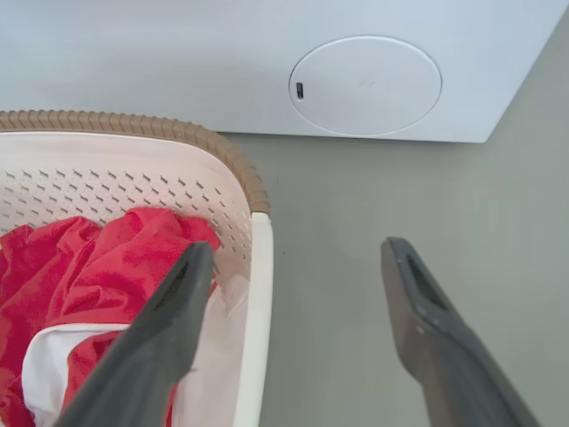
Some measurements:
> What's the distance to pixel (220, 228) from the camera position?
About 0.290 m.
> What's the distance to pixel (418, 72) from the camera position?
About 0.275 m.
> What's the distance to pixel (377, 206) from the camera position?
About 0.350 m.
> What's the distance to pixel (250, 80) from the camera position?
About 0.301 m.
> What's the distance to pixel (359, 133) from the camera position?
About 0.355 m.
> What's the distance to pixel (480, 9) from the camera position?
About 0.221 m.
